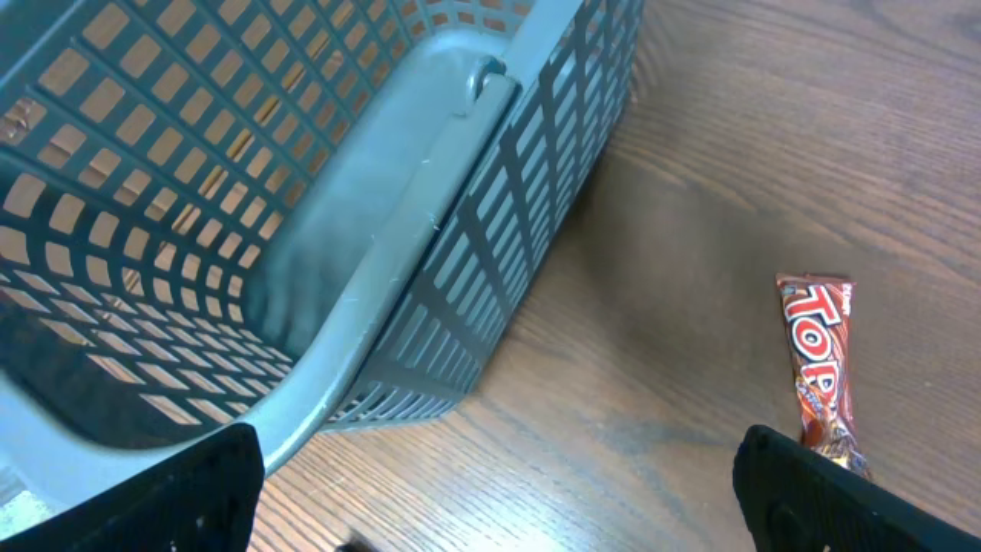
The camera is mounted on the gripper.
How far ahead of the fingertips is the grey basket near (295,166), measured along the gripper's pointing direction? (in cm) Round it.
Around 37 cm
Could you work out how far sideways the hand must move to line up with the grey basket near (295,166)? (in cm) Round it.
18 cm to the left
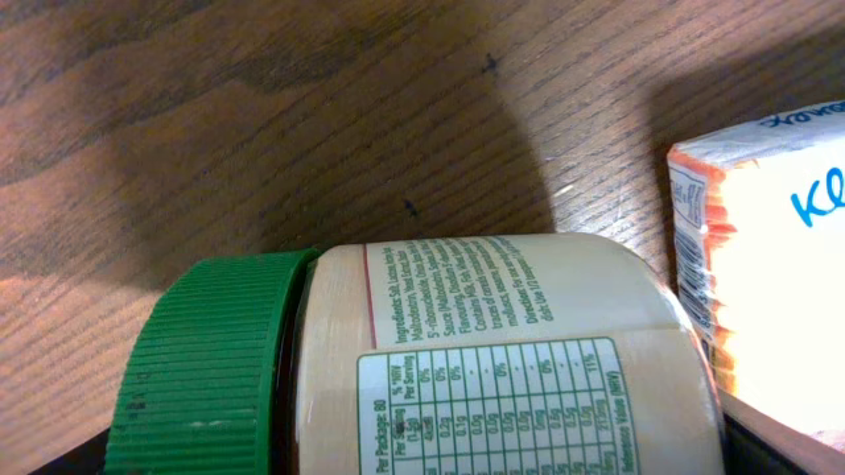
Could you work out how far sideways the hand must move to line up with the green lid near (192,422)? (in cm) Round it.
3 cm to the left
